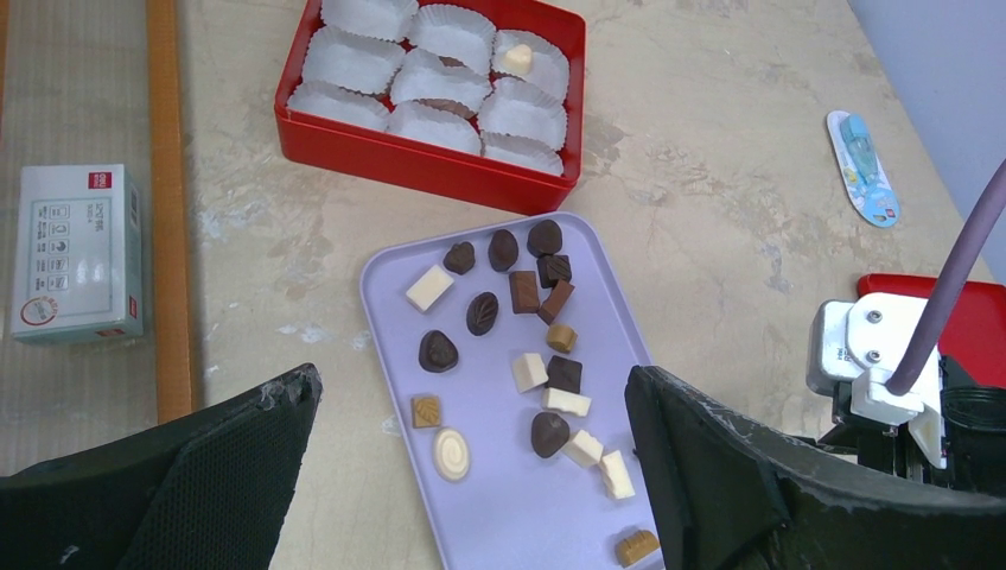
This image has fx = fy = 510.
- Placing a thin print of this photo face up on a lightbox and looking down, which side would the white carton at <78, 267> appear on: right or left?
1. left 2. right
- 1
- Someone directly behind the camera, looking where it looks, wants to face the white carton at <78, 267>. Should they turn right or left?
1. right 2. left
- 2
